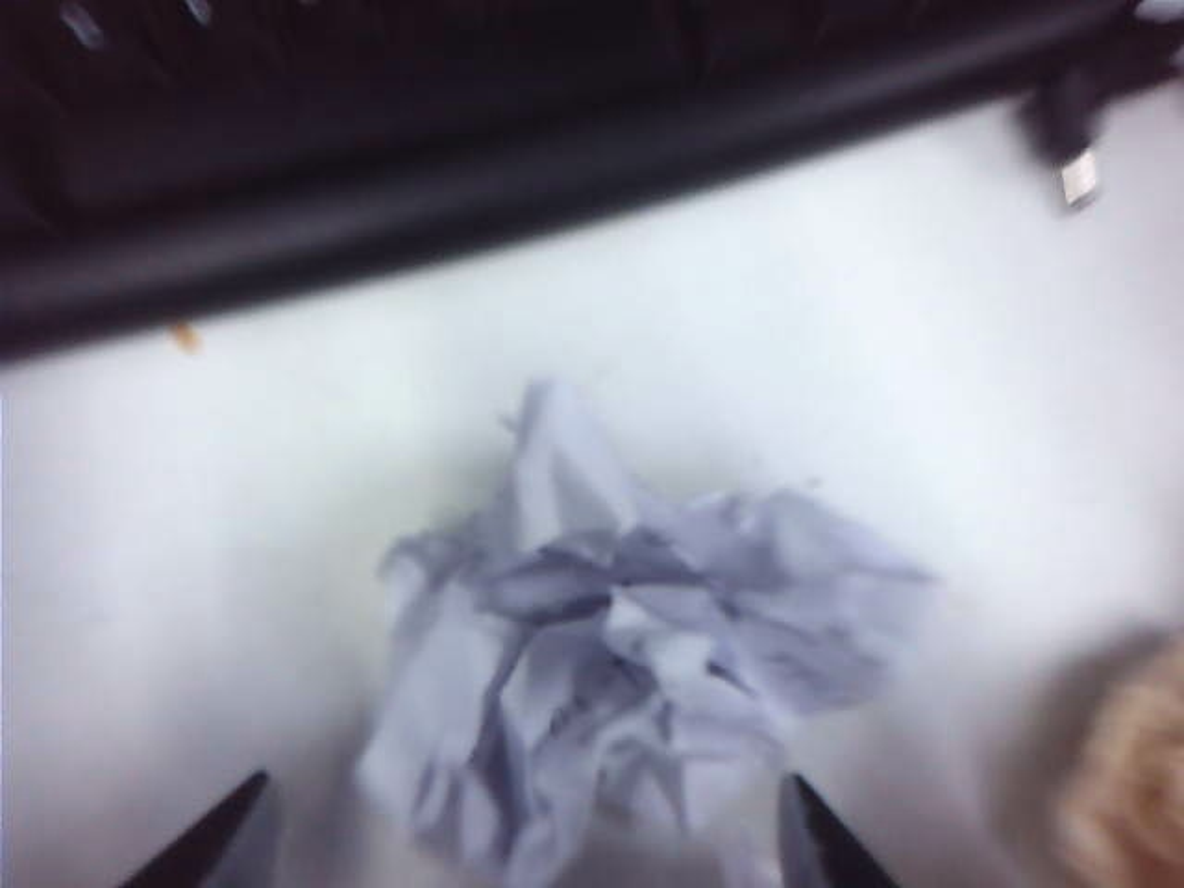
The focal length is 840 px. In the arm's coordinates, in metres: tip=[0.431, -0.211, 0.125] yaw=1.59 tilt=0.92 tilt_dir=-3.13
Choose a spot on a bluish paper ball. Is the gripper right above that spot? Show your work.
Bluish paper ball: pixel (629, 678)
Where the gripper would land: (533, 786)
Offset right in the picture ≈ 0.012 m
Offset up in the picture ≈ 0.014 m
Picture right, in the arm's axes = (cos(yaw), sin(yaw)) = (cos(1.59), sin(1.59)) = (-0.019, 1.000)
Picture up, in the arm's axes = (-sin(yaw), cos(yaw)) = (-1.000, -0.019)
Move = offset right × picture right + offset up × picture up = 0.012 × (-0.019, 1.000) + 0.014 × (-1.000, -0.019) = (-0.014, 0.012) m
Target = tip + move = (0.431, -0.211) + (-0.014, 0.012) = (0.417, -0.199) m
Length of the move = √((-0.014)² + 0.012²) = 0.018 m
Lined up (within 0.02 m)? 0.018 < 0.02, so yes
